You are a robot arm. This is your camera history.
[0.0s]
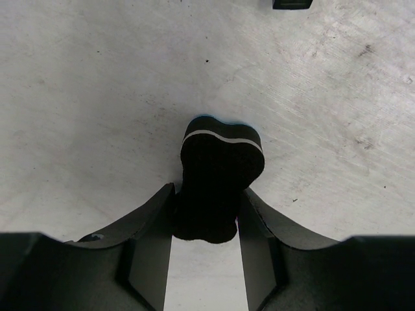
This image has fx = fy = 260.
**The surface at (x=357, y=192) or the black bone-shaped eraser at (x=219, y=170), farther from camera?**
surface at (x=357, y=192)

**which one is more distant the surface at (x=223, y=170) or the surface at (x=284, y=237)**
surface at (x=223, y=170)

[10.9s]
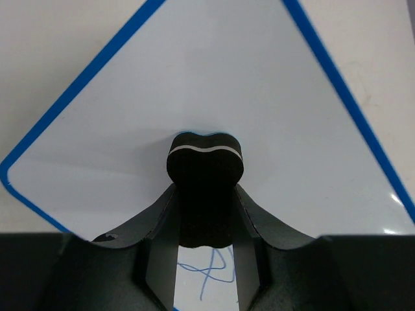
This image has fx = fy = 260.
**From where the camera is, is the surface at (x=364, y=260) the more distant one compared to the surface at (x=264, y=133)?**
Nope

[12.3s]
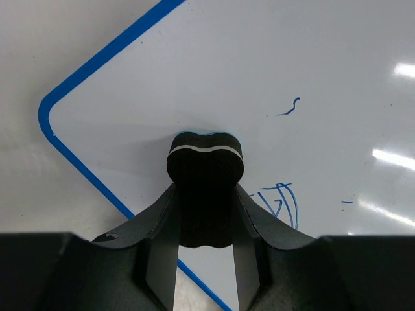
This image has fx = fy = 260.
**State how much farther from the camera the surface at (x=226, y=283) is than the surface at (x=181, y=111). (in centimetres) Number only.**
6.3

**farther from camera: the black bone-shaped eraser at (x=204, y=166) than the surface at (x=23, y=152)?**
Nope

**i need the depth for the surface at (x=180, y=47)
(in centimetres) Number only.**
13.1

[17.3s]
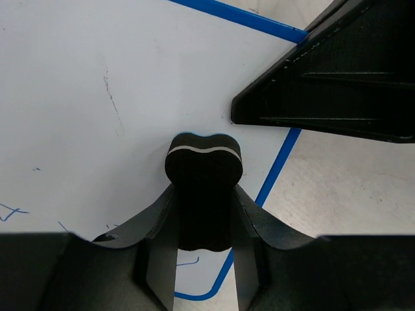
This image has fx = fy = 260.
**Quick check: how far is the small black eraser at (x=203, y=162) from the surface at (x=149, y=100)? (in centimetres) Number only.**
4.4

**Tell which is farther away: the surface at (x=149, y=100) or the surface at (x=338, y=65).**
surface at (x=149, y=100)

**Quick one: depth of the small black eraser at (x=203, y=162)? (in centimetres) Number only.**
12.6

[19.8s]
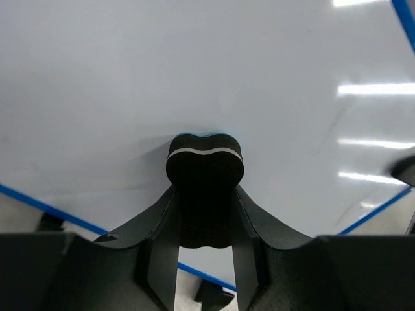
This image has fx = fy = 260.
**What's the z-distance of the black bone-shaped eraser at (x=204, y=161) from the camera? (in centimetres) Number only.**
12.5

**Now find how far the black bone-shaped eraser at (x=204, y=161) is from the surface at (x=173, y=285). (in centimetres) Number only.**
5.6

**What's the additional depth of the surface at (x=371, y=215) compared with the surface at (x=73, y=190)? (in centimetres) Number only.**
5.9

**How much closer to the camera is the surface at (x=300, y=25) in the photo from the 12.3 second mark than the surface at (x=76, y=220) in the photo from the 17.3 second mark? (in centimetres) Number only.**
4.7

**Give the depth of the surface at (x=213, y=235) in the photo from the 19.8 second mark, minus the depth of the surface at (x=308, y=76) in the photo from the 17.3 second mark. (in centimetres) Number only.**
4.0

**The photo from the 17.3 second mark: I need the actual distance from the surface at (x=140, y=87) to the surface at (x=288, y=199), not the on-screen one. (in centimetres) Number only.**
18.6

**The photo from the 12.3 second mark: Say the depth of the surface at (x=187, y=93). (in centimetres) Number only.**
14.0

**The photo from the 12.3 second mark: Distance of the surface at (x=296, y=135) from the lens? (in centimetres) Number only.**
15.1

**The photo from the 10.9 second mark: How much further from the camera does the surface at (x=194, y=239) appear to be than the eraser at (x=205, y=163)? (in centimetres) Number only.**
2.2

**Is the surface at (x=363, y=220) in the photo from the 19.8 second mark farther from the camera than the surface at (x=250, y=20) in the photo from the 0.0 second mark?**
Yep

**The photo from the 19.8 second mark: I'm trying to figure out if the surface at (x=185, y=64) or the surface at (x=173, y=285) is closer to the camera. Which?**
surface at (x=173, y=285)

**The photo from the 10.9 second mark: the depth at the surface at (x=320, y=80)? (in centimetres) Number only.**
14.2

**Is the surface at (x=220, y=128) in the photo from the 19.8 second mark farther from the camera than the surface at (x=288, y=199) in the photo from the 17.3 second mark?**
Nope

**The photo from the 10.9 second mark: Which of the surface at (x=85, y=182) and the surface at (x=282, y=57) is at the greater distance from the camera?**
surface at (x=85, y=182)

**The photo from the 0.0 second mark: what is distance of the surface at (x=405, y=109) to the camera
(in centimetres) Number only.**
12.5

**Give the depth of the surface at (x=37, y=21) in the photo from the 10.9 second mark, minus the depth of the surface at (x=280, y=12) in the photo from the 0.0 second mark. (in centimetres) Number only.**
10.0

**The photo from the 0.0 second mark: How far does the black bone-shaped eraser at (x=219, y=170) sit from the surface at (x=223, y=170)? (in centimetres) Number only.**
0.2

